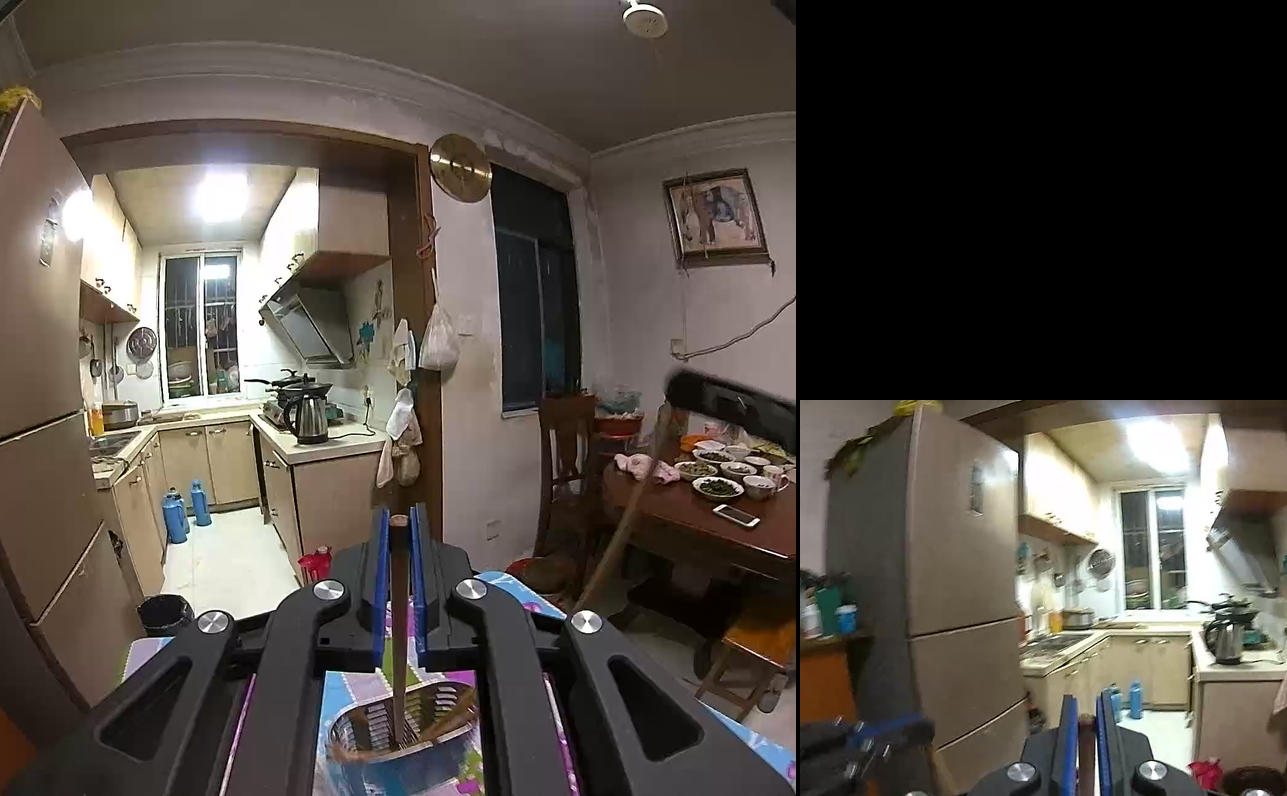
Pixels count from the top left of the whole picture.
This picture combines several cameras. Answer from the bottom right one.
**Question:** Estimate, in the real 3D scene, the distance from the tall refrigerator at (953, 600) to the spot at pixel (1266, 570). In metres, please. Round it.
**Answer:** Around 1.9 metres.

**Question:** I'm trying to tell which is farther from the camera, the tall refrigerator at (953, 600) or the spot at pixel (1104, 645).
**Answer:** The spot at pixel (1104, 645) is further.

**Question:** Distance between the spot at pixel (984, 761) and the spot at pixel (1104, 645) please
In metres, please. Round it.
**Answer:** It's about 2.0 metres.

